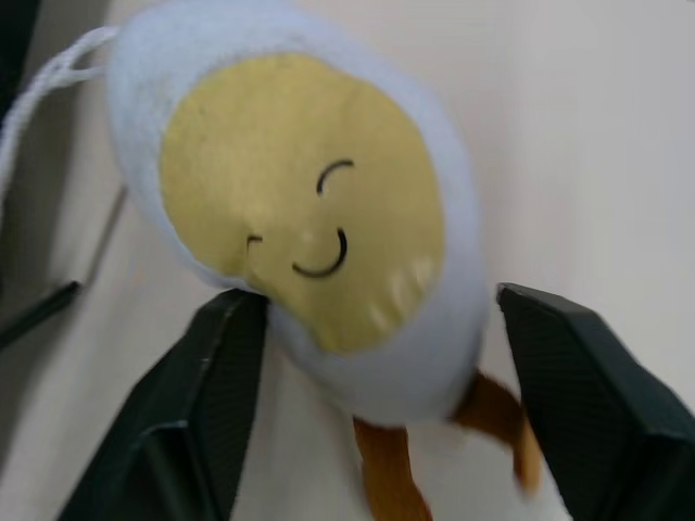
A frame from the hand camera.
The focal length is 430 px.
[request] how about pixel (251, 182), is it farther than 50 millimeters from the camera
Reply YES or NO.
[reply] YES.
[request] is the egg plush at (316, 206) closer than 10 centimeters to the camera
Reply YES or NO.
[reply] YES.
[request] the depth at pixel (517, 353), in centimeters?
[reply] The camera is 8.9 centimeters from pixel (517, 353).
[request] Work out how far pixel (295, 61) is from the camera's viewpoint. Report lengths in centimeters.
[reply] The depth is 7.2 centimeters.
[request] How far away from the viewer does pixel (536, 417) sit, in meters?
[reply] Pixel (536, 417) sits about 0.082 meters away.
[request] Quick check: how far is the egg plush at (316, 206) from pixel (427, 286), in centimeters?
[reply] Roughly 2.4 centimeters in a straight line.
